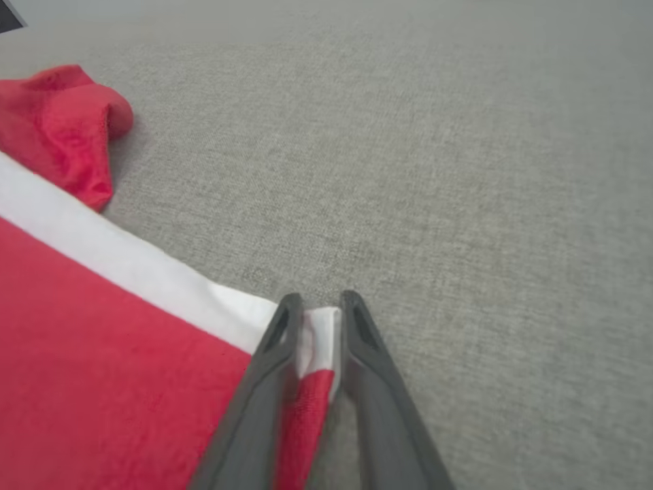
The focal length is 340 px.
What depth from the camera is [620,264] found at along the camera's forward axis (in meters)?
0.088

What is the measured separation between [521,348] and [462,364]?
0.58 inches

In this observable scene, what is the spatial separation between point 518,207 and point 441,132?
0.042 metres

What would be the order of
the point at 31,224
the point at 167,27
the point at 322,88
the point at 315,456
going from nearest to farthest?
the point at 315,456
the point at 31,224
the point at 322,88
the point at 167,27

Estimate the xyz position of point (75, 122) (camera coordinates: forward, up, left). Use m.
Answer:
(0.134, 0.050, 0.101)

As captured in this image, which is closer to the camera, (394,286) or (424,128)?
(394,286)

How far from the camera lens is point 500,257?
0.309 feet

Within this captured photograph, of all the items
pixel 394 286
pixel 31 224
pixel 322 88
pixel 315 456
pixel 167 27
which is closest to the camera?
pixel 315 456

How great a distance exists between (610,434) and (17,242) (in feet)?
0.594

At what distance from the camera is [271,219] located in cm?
11.5

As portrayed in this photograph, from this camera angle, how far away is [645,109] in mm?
122

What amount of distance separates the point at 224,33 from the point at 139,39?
0.075 metres

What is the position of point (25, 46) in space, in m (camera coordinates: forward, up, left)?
(0.292, 0.177, 0.268)

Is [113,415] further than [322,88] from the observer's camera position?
No

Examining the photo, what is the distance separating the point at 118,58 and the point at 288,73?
139 mm

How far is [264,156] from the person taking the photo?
13.4 cm

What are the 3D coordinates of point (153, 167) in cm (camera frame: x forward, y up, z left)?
(14.2, 3.3, 7.4)

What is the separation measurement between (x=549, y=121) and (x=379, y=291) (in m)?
0.091

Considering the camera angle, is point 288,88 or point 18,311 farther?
point 288,88

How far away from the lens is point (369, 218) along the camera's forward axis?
10.8 cm

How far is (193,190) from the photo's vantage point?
129 mm

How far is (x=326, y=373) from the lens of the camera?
0.081 metres

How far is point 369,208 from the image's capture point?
11.1cm
